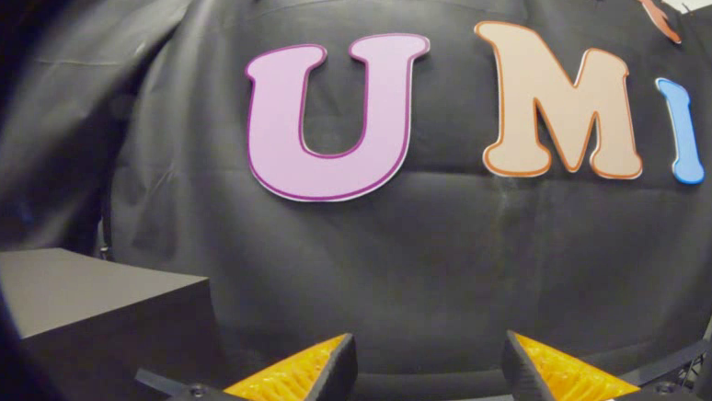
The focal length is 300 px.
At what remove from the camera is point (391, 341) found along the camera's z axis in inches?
15.38

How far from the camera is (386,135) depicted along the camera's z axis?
1.347 feet

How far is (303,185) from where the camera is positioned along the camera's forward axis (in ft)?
1.397

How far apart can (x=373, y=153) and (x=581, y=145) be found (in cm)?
32.2

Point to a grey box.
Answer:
(90, 302)

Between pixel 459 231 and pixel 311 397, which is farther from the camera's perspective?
pixel 459 231

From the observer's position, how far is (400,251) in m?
0.399

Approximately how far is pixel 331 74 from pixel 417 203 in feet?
0.870

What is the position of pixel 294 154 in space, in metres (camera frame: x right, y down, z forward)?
(-0.091, -0.077, 0.432)

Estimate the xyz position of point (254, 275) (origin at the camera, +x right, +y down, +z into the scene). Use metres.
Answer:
(-0.161, 0.124, 0.431)

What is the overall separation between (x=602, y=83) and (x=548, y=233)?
34.1 centimetres

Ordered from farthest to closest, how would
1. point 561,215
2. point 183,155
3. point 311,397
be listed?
point 183,155 → point 561,215 → point 311,397

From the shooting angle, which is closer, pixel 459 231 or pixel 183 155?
pixel 459 231

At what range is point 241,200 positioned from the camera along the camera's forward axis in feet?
1.449

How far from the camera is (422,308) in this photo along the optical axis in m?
0.389

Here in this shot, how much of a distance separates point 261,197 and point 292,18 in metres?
0.378

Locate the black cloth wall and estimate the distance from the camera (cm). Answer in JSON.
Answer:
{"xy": [441, 265], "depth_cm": 38.9}

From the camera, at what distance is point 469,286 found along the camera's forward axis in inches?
15.00

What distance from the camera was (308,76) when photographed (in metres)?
0.442
